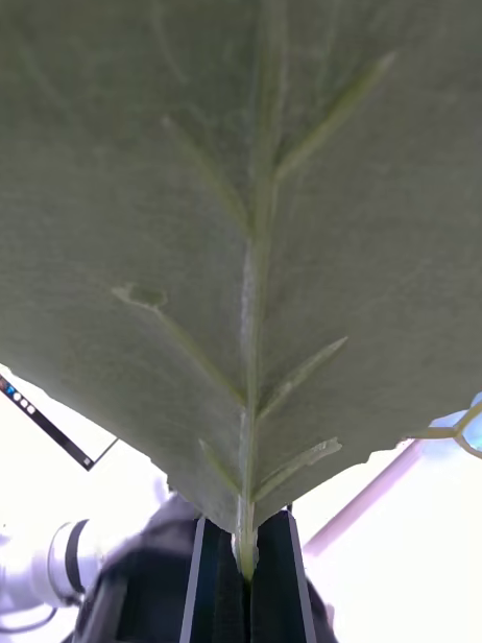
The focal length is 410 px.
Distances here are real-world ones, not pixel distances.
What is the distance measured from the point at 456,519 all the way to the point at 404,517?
0.206ft

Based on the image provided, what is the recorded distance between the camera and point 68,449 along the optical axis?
6.098ft

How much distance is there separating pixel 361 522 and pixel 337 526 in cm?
3.7

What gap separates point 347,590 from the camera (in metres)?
0.442

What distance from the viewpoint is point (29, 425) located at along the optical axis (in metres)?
1.814

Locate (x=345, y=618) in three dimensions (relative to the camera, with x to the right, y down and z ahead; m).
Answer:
(0.108, 0.306, 0.419)

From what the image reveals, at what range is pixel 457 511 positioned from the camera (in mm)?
416

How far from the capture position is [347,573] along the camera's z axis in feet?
1.503

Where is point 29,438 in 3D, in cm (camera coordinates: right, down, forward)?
(-93.7, 52.1, 180.3)

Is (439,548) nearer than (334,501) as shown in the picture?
Yes

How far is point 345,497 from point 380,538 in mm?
65

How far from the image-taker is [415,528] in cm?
43.7

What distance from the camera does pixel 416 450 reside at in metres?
0.523

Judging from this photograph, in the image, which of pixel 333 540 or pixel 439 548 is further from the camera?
pixel 333 540

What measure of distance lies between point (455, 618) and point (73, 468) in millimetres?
1817

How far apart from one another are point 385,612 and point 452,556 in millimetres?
84

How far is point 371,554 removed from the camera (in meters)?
0.453

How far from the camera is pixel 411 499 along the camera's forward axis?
47.1 cm

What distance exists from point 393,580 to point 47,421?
1767 millimetres

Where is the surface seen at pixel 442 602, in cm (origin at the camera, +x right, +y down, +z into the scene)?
(17.9, 24.9, 36.2)
